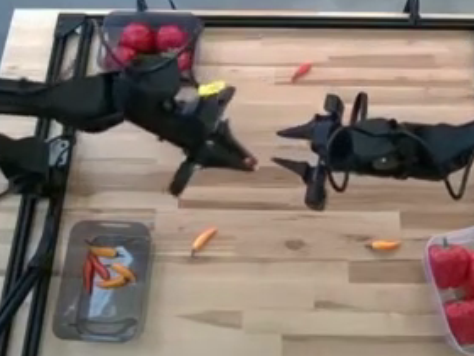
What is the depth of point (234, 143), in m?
0.801
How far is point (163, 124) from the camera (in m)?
0.770
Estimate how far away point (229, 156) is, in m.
0.789
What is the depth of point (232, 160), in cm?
79.0
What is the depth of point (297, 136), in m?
0.890
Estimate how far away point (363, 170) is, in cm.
81.5
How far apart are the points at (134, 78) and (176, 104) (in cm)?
9.7
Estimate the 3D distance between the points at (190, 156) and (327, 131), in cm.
20.1
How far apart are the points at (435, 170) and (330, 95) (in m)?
0.198
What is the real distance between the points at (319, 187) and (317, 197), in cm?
1.6
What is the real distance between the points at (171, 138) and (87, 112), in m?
0.122
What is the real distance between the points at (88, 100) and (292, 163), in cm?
32.0
